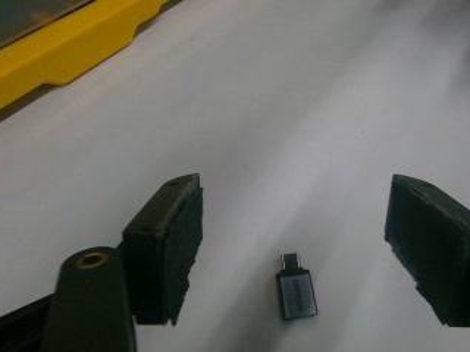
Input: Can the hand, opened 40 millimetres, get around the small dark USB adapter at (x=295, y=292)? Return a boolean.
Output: true
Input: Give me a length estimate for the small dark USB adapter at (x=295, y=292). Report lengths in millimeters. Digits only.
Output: 26
